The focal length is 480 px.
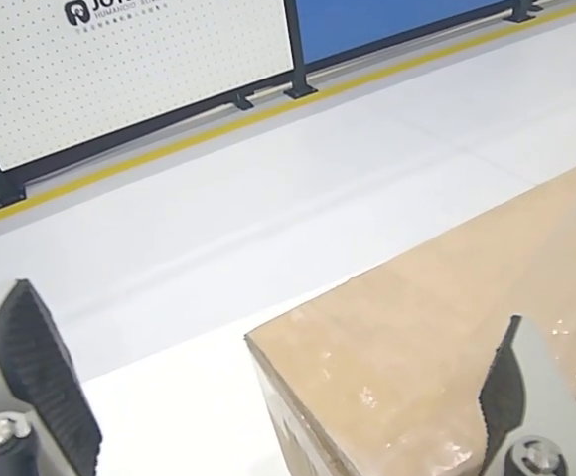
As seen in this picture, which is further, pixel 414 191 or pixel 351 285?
pixel 414 191

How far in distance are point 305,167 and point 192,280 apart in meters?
0.713

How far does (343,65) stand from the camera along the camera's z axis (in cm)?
275.3

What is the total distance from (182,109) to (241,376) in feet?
6.968

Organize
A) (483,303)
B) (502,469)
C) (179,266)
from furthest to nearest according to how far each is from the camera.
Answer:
(179,266)
(483,303)
(502,469)

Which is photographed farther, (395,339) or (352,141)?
(352,141)

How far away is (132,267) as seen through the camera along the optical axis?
1.608 metres

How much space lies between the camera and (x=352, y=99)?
7.830 ft

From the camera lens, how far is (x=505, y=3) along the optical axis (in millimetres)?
2830

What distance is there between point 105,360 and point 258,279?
0.507 m

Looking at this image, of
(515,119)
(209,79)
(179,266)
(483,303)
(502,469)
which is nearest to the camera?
(502,469)

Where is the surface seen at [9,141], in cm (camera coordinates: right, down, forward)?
(-120.3, -42.1, 204.1)

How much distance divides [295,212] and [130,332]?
0.704 m

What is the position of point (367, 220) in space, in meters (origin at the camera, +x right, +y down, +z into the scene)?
(0.265, -0.057, 1.605)

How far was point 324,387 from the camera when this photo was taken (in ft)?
0.596

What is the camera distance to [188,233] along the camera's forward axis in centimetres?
171.6

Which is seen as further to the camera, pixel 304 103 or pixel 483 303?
pixel 304 103

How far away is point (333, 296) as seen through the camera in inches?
8.89

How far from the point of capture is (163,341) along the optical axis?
131.7 centimetres

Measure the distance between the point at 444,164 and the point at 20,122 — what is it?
1.743 m

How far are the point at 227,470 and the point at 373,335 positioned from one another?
204mm

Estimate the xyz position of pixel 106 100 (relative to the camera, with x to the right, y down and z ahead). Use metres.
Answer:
(-0.808, -0.612, 2.158)

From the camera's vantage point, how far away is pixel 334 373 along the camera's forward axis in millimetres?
187
